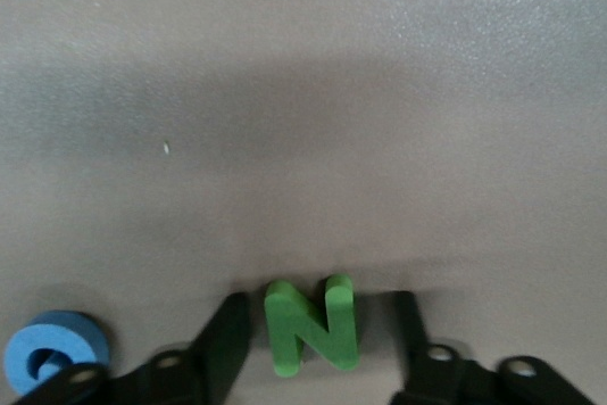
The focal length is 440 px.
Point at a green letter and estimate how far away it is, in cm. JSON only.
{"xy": [296, 322], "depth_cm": 14.5}
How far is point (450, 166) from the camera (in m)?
0.143
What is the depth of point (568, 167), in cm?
14.3
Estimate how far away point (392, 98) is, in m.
0.139
